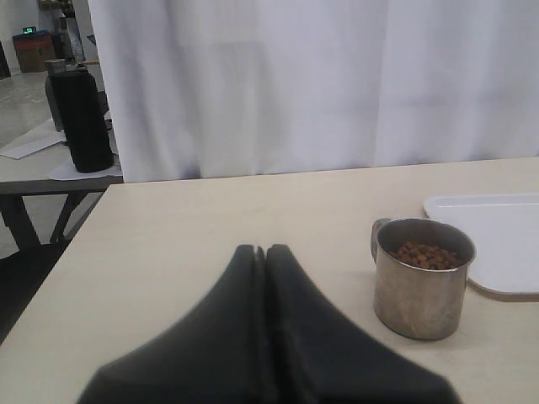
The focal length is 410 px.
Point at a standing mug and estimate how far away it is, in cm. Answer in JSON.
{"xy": [421, 282], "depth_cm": 33.6}
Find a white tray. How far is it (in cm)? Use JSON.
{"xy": [505, 244], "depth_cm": 48.6}
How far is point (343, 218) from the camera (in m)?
0.561
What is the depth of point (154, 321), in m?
0.408
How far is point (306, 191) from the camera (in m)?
0.640
